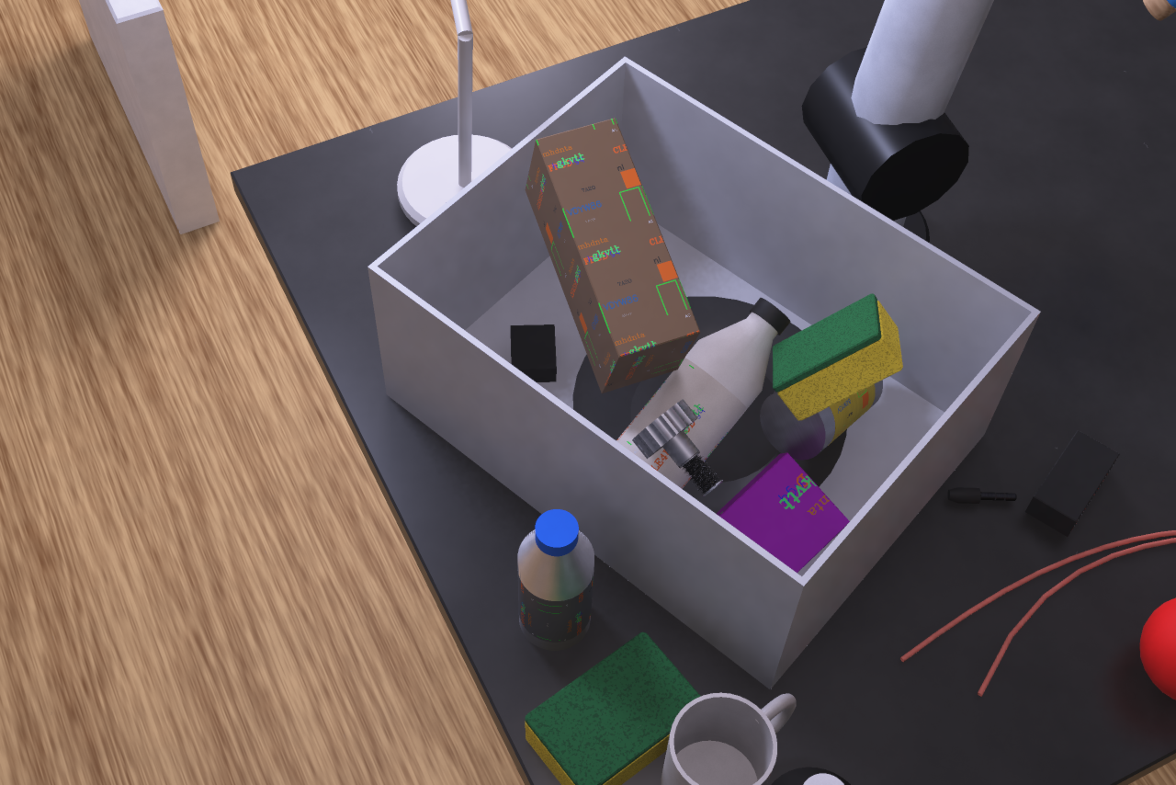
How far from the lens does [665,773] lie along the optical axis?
3.397ft

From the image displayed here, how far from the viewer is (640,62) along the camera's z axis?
1.49 m

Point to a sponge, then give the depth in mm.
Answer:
(611, 716), 1059 mm

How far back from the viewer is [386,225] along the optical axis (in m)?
1.36

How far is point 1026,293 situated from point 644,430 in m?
0.45

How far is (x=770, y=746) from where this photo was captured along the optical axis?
101.4 cm

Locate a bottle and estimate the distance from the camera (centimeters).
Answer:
[555,582], 104.4 centimeters

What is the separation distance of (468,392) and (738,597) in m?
0.26

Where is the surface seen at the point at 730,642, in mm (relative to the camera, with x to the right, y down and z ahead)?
(106, 185, 1109)

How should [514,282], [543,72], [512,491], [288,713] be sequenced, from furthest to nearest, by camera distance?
[288,713]
[543,72]
[514,282]
[512,491]

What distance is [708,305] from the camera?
129.1 cm

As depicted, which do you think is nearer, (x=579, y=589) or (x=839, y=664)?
(x=579, y=589)

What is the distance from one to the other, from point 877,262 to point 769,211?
106 mm

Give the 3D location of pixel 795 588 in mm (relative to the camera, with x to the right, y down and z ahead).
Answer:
(136, 129, 986)

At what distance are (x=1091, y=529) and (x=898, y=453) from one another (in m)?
0.16

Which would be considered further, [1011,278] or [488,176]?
[1011,278]

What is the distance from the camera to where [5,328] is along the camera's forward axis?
7.379 ft

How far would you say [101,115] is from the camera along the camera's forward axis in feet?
8.20

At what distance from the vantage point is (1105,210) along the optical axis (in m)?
1.39
